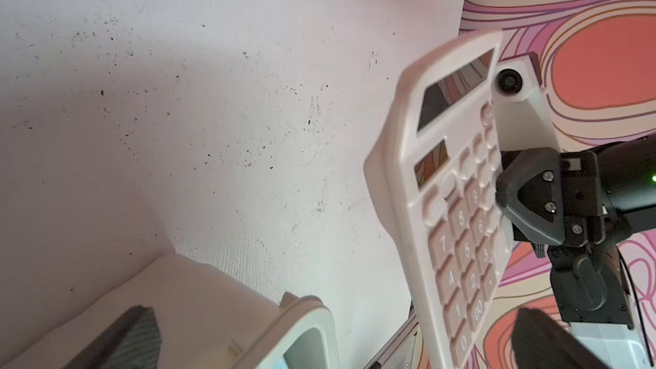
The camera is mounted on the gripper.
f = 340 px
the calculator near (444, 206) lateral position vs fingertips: 44mm to the right
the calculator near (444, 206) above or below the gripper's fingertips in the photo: above
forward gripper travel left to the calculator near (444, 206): 70mm
